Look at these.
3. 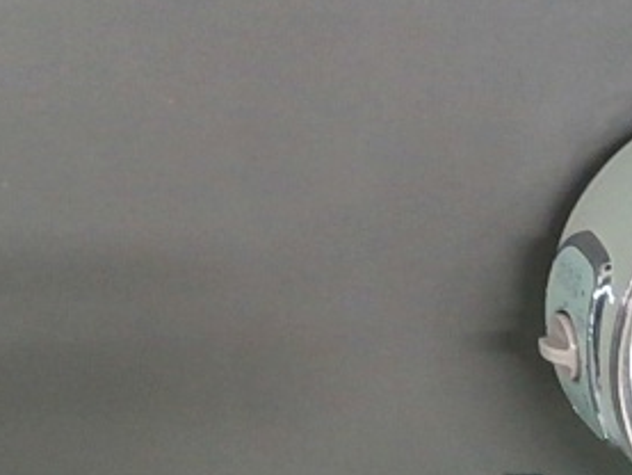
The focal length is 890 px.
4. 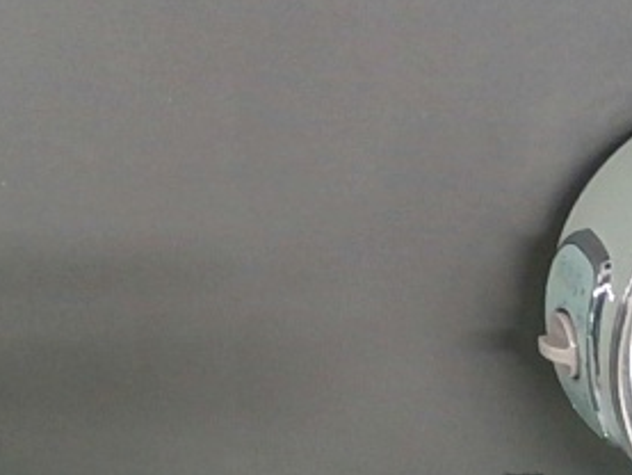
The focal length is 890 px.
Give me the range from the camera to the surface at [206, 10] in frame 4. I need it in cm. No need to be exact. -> 54 centimeters
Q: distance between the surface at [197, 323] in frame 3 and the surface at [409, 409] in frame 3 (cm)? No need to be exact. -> 16 centimeters
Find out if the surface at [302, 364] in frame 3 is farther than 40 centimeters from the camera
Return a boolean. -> true
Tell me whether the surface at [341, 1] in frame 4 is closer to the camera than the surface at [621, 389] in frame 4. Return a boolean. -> false
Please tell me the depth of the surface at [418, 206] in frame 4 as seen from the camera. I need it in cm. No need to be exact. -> 58 centimeters
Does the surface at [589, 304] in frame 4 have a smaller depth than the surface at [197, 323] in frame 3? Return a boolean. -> true
